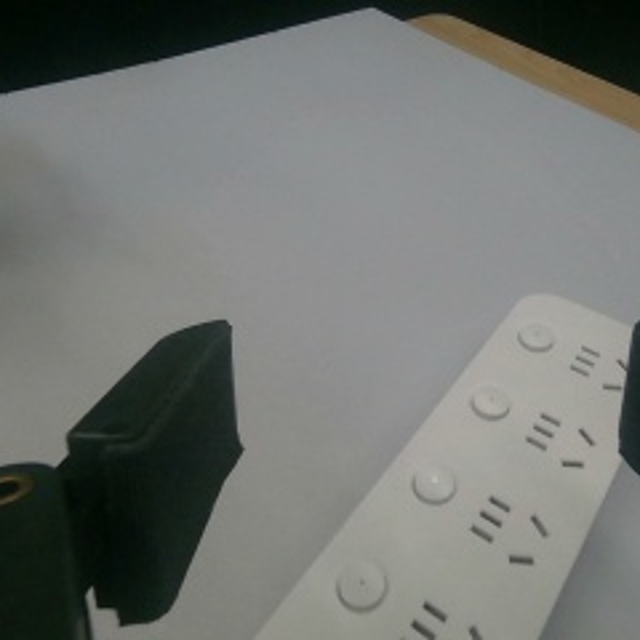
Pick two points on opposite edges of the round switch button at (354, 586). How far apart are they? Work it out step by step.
Physical size ≈ 1.4 cm
Edge pixels: (337, 586), (385, 586)
Apparent size = 385 - 337 = 48 px
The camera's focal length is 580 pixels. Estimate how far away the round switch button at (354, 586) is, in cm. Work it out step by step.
Depth = focal length × physical size / apparent size = 580 × 1.4 / 48 = 16.9 cm
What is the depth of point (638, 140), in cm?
43.3
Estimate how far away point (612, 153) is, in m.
0.421
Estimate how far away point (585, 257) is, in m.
0.339
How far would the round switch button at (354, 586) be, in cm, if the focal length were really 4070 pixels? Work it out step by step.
Depth = focal length × physical size / apparent size = 4070 × 1.4 / 48 = 118.7 cm
